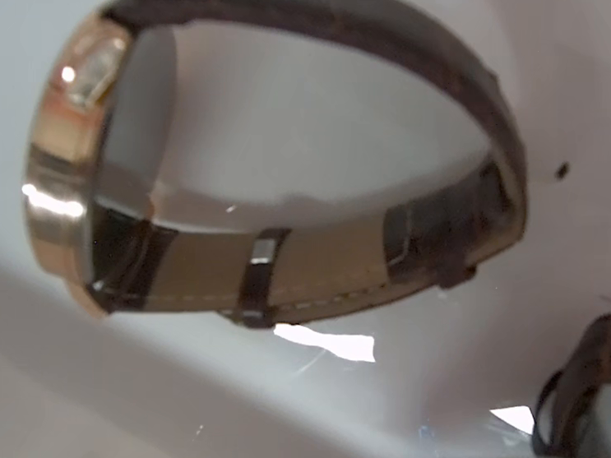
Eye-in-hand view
distant one of pixel column 353, row 338, pixel column 132, row 395: Pixel column 132, row 395.
distant one of pixel column 513, row 40, pixel column 313, row 205: Pixel column 313, row 205.
pixel column 381, row 162 to pixel column 353, row 338 straight line: 4 centimetres.
